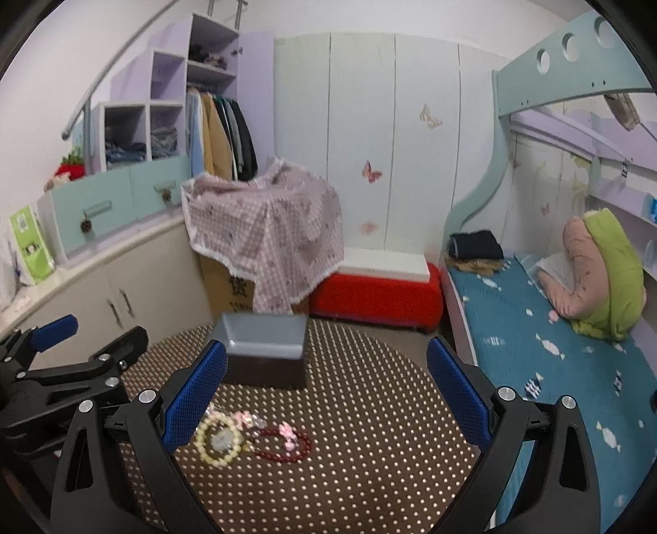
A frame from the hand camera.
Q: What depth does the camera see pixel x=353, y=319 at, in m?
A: 1.527 m
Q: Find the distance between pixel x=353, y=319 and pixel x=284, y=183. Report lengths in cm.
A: 90.8 cm
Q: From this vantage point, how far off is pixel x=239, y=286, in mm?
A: 1141 mm
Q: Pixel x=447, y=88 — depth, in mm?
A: 1074 mm
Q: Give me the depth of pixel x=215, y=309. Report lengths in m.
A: 1.273 m
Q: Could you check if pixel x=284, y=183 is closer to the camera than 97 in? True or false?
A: true
